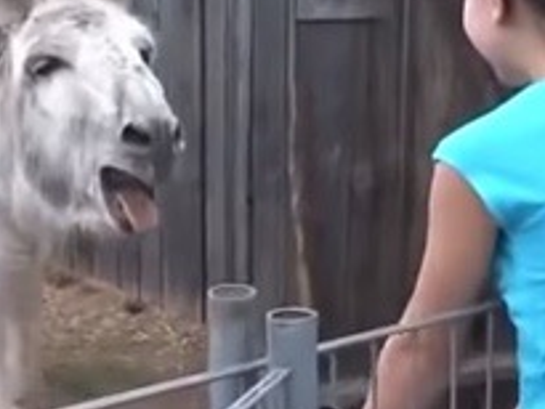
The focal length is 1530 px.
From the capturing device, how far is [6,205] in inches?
163

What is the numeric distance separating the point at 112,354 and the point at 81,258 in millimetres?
1090

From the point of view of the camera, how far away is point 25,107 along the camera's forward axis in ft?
12.9

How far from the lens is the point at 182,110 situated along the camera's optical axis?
19.9 ft

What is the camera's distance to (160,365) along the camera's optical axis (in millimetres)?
5814

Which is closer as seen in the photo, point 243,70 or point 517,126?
point 517,126

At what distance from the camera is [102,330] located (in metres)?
6.26

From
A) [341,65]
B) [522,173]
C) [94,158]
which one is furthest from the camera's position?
[341,65]

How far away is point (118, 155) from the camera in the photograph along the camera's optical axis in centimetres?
365

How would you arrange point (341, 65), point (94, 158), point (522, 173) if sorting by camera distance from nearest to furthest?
point (522, 173) < point (94, 158) < point (341, 65)

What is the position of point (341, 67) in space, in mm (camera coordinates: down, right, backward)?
(-431, 218, -4823)

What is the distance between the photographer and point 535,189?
1.77 m

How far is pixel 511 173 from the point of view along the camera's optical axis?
177 centimetres

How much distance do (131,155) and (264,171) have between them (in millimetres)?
2087

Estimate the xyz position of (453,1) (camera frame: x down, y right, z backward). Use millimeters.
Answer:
(-617, 549, -4641)

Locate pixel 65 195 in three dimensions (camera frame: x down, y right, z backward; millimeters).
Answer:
(-23, -525, -3873)

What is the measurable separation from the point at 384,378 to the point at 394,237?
120 inches

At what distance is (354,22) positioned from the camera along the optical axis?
189 inches

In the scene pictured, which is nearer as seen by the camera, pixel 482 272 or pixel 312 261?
pixel 482 272

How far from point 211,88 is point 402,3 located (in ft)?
4.18

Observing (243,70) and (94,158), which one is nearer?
(94,158)

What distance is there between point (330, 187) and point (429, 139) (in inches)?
13.6

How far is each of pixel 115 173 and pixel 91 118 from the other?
0.15m
